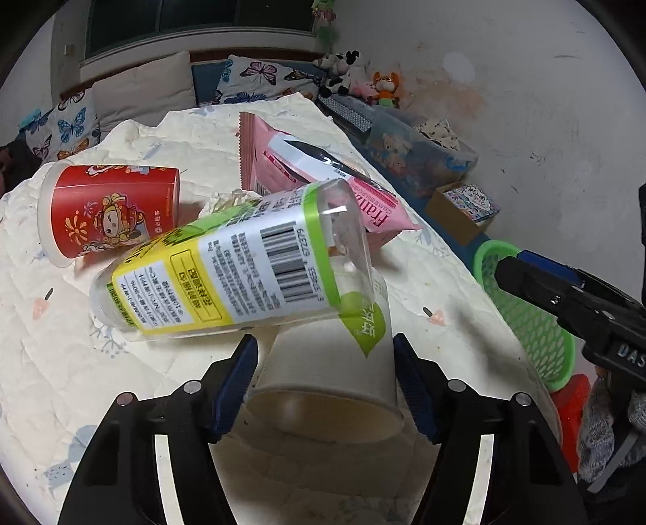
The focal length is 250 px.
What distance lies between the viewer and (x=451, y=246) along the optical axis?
2.541 feet

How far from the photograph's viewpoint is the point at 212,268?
3.15 inches

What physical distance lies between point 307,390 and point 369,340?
0.031 m

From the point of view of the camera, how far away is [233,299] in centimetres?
8.6

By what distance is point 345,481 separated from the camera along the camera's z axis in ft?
0.336

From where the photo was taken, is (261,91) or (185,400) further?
(261,91)

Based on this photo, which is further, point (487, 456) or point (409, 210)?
point (409, 210)

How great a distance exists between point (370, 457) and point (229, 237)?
0.448 ft

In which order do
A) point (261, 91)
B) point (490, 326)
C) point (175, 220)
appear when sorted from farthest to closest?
point (261, 91) > point (490, 326) > point (175, 220)

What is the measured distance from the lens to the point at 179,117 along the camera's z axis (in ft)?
1.055

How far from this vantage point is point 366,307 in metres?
0.098

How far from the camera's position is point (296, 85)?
1.141 metres

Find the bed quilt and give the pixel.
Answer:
(81, 343)

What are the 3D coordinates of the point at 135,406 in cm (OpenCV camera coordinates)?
(-6.1, 4.3, 5.6)

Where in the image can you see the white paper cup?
[329, 375]

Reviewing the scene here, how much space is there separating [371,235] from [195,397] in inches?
4.77

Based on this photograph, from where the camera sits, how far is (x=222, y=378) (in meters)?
0.078

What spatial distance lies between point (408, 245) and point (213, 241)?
197mm

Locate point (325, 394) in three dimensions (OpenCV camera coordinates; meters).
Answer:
(0.001, 0.036, 0.070)
